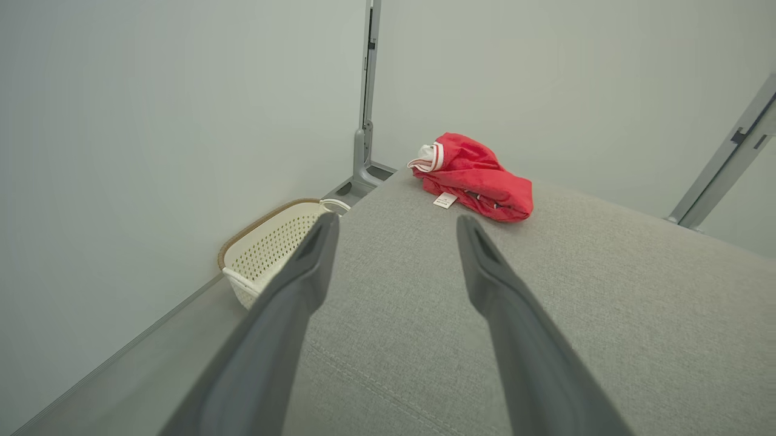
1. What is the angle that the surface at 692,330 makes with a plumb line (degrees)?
90°.
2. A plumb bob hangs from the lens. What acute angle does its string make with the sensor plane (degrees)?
39°.
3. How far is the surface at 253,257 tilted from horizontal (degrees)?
85°.
